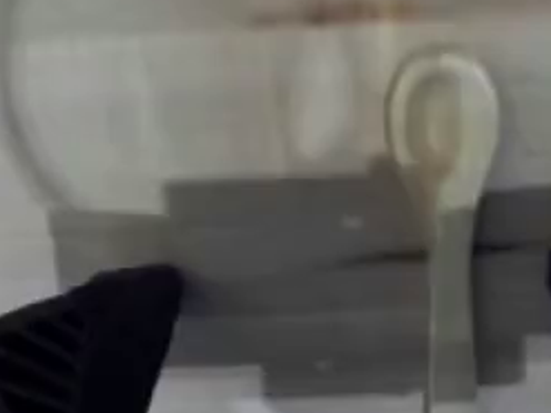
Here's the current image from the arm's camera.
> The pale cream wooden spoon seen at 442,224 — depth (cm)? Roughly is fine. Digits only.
20
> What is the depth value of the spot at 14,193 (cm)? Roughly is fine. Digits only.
20
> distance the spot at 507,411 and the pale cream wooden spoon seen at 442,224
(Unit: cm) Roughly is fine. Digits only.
6
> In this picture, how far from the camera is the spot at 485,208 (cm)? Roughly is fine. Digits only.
20
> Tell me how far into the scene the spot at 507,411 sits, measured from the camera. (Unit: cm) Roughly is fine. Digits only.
22
